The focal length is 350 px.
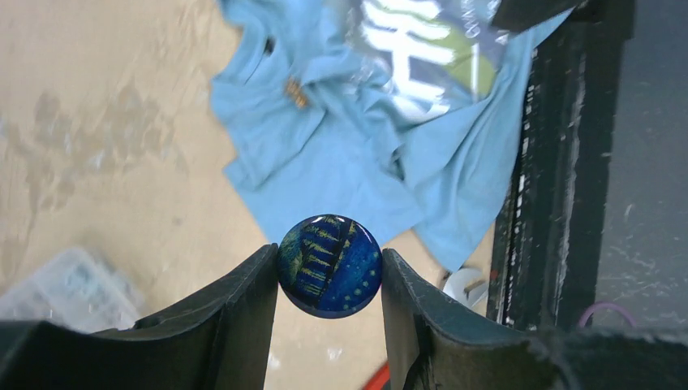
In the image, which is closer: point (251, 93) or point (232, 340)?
point (232, 340)

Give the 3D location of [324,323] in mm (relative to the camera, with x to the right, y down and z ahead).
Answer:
(-28, 147, 405)

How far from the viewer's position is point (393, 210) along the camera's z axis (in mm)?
397

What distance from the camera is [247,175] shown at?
1.261ft

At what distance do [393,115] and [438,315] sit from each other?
1.060ft

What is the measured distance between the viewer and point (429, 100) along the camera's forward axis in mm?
397

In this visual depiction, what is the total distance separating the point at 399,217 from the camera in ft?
1.295

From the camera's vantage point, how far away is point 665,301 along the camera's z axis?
0.436 meters

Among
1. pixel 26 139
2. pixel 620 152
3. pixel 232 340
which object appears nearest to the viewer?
pixel 232 340

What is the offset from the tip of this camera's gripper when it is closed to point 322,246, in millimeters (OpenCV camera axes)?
(-3, -6, -16)

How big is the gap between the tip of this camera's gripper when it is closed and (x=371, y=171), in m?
0.256

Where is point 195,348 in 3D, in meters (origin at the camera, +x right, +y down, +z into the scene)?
(-0.028, 0.027, 0.063)

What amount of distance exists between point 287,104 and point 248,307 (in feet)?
1.043

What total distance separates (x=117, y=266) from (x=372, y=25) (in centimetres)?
39.4

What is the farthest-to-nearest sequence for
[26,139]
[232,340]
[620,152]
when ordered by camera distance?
[620,152] > [26,139] > [232,340]

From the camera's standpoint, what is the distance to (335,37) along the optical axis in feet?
1.148

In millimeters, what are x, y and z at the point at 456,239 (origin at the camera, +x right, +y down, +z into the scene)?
(126, 50, 409)

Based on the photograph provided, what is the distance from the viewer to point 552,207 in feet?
1.391

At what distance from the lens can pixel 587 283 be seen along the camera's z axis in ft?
1.401

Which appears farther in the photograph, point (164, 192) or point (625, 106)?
point (625, 106)

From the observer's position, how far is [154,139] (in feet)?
1.265

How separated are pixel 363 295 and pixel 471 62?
1.135 ft

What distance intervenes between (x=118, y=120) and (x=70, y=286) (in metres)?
0.178

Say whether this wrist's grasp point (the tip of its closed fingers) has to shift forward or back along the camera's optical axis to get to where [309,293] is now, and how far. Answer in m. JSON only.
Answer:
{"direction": "back", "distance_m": 0.018}

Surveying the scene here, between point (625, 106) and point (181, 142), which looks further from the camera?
point (625, 106)

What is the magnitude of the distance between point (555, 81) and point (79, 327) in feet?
1.940

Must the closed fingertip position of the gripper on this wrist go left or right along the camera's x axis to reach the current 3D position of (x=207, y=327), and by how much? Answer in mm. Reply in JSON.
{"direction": "left", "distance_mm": 21}
